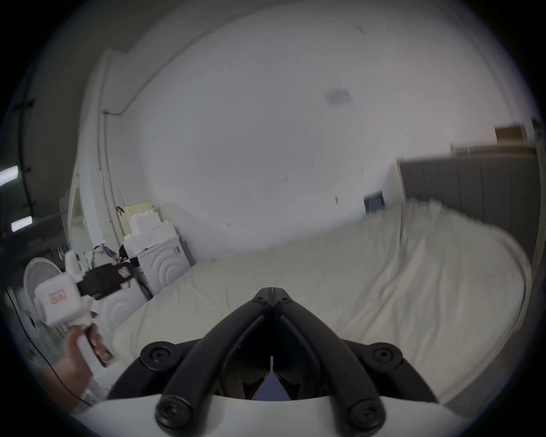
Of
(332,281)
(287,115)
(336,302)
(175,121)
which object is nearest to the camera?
(336,302)

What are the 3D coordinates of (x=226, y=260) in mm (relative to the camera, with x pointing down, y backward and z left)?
(345, -1288, 392)

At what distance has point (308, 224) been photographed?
1325 mm

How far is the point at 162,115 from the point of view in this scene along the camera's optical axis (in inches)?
54.16

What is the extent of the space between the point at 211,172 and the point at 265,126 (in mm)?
653

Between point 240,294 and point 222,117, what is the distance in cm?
144.6

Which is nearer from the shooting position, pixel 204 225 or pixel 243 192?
pixel 243 192

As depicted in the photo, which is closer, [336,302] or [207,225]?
[336,302]

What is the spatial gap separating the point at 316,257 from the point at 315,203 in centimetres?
57.6

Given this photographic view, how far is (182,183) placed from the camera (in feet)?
4.958

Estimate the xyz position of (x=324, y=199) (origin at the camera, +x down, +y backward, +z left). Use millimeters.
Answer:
(-160, -1254, -415)

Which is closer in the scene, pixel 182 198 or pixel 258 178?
pixel 258 178

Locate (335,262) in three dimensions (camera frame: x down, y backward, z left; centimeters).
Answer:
(20.0, -68.6, -28.7)

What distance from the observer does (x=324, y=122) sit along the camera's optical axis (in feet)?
3.648

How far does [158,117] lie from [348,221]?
7.881 feet

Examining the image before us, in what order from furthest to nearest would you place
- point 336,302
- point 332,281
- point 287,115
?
point 287,115 > point 332,281 > point 336,302

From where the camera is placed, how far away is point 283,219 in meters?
1.362

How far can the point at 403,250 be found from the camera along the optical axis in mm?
512

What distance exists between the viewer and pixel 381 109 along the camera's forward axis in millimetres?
961

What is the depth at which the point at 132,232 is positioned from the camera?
3.600 feet

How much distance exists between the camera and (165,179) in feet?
5.100

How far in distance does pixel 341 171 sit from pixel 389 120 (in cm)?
67.2

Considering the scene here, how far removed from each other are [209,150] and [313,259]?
1.316m
